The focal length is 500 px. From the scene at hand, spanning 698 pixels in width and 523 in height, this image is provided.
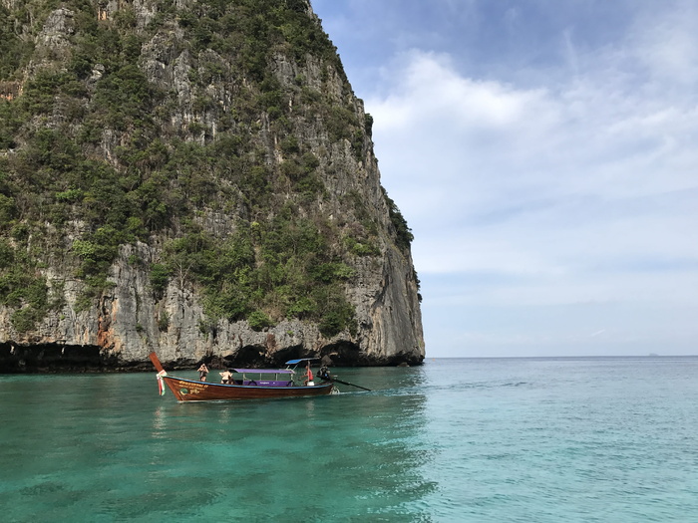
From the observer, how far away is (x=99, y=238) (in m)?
41.3

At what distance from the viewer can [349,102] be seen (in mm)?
66875

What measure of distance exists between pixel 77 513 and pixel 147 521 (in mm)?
1320

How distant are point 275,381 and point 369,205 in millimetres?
39165

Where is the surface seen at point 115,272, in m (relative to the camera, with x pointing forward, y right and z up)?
(40.81, -18.99, -0.89)

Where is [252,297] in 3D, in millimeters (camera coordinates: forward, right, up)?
(47344, -9065, -3382)

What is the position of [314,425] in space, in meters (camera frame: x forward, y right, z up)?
(17.64, -1.21, -5.78)

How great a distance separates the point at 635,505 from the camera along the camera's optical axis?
32.2 ft

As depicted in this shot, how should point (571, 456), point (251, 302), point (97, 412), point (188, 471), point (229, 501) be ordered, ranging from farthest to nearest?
point (251, 302)
point (97, 412)
point (571, 456)
point (188, 471)
point (229, 501)

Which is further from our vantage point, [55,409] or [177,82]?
[177,82]

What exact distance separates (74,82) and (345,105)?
3169cm

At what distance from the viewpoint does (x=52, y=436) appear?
14.6 meters

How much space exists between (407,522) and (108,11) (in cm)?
6401

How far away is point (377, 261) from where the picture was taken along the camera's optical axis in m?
53.5

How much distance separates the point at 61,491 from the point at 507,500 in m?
8.68

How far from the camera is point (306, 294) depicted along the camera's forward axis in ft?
167

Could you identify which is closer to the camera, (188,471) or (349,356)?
(188,471)

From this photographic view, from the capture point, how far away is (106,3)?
5619cm

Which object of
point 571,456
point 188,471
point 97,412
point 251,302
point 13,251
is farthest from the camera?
point 251,302

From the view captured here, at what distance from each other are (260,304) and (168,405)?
26236 millimetres

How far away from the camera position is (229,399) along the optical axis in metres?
23.4

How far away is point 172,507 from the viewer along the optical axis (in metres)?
9.00

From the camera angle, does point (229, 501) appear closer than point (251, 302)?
Yes
